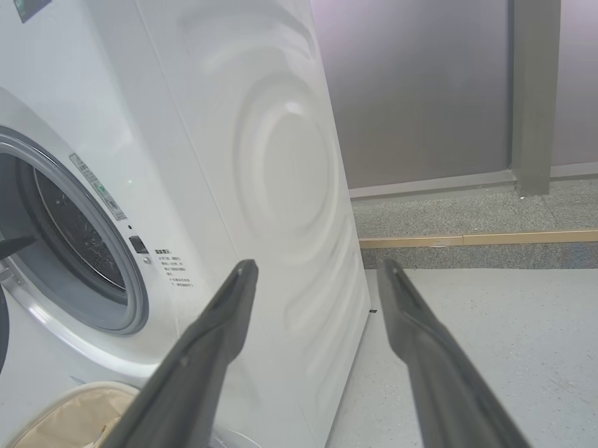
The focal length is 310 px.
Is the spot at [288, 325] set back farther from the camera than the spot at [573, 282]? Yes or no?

no

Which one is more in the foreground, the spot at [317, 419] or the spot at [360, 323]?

the spot at [317, 419]

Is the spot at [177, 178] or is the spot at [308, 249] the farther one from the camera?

The spot at [308, 249] is further away.

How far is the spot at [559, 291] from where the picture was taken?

Roughly 68.9 centimeters from the viewpoint.

